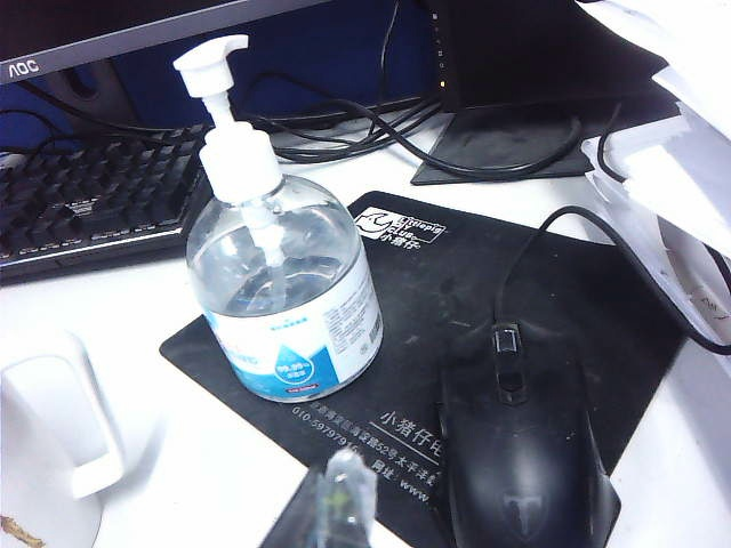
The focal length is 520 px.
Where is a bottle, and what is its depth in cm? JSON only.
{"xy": [278, 265], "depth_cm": 22.6}
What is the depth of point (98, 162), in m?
0.455
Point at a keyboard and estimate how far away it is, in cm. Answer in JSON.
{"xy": [110, 200], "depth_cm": 40.4}
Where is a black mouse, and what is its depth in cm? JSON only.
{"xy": [527, 484], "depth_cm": 17.9}
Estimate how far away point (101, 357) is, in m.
0.327
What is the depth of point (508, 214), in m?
0.366
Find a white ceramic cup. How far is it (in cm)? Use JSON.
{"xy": [49, 502], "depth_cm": 20.3}
